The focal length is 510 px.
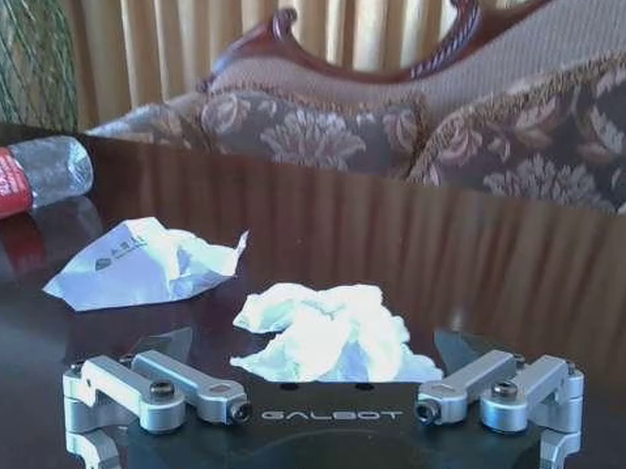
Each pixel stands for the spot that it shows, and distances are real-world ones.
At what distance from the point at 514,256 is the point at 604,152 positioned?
1041 millimetres

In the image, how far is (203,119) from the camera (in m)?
1.624

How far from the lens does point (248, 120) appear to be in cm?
156.0

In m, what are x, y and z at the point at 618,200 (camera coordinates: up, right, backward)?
(0.083, 0.741, -1.265)

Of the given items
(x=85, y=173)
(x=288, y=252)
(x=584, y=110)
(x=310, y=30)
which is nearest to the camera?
(x=288, y=252)

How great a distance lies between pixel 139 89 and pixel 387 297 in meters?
2.540

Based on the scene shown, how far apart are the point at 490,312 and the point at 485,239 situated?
0.346ft

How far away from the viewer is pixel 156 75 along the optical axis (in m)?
2.545

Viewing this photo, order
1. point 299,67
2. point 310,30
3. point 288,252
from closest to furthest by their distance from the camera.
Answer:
point 288,252, point 299,67, point 310,30

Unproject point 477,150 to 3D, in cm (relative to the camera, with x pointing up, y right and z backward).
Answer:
(22.1, 43.2, -135.9)

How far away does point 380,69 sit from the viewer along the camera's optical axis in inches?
85.87

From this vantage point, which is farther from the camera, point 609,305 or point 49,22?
point 49,22

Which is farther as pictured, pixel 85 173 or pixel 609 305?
pixel 85 173

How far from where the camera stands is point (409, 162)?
150.1 centimetres

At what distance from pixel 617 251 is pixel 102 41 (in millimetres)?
2701

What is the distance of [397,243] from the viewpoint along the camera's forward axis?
430 mm

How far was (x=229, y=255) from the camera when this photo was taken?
381 mm

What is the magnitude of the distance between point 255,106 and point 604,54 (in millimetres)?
941

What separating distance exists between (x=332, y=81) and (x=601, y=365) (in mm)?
1497

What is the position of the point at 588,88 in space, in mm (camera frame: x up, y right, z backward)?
(358, 672, -1261)

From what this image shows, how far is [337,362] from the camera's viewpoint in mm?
271

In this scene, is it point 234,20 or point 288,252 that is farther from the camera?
point 234,20

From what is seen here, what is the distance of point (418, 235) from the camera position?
1.451 ft
